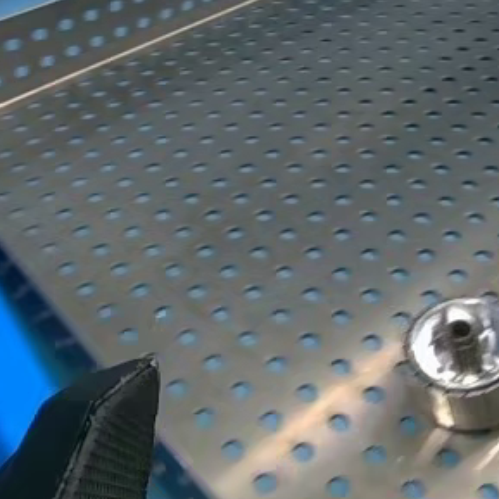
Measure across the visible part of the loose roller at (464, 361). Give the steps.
True size ≈ 4.1 cm
Edge pixels: (462, 299), (467, 432)
Apparent size = sqrt((467 - 462)^2 + (432 - 299)^2) = 133 px
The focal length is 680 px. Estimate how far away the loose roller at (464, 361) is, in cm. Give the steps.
Depth = focal length * true size / apparent size = 680 * 4.1 / 133 = 21.0 cm
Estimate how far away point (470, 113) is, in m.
0.330
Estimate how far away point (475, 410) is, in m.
0.205
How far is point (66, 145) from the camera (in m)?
0.327
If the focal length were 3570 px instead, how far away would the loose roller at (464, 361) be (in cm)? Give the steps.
Depth = focal length * true size / apparent size = 3570 * 4.1 / 133 = 110.1 cm
